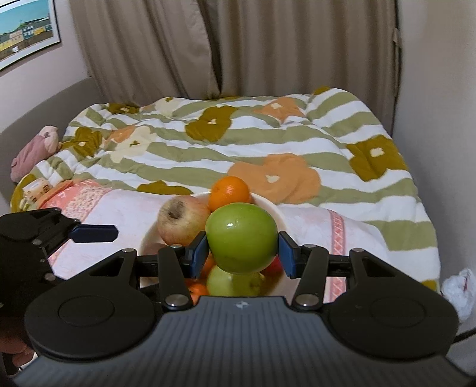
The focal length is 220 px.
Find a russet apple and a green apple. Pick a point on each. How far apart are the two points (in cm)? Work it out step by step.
Russet apple: pixel (184, 215), depth ~ 25.3 cm
Green apple: pixel (242, 233), depth ~ 12.2 cm
Gap across the image ~ 6.7 cm
Depth gap = 25.3 - 12.2 = 13.1 cm
Total distance = sqrt(gap across the image**2 + depth gap**2) = sqrt(6.7**2 + 13.1**2) = 14.7 cm
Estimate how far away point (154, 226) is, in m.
0.29
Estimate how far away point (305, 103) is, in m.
1.07
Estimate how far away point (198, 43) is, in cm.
97.4
